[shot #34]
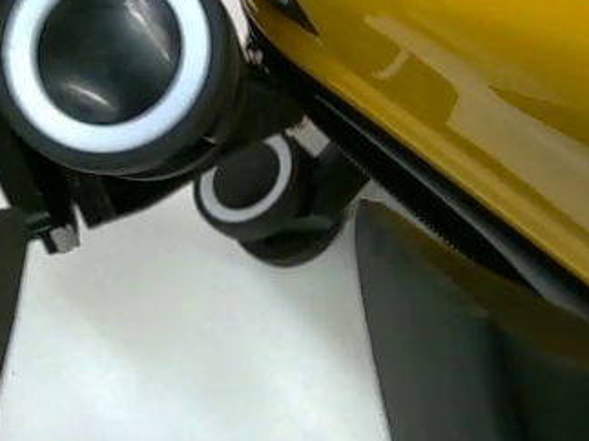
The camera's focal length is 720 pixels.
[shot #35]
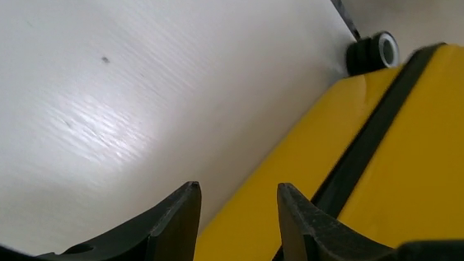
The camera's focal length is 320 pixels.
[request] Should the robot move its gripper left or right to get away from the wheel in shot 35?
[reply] Left.
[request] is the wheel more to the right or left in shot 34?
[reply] Left.
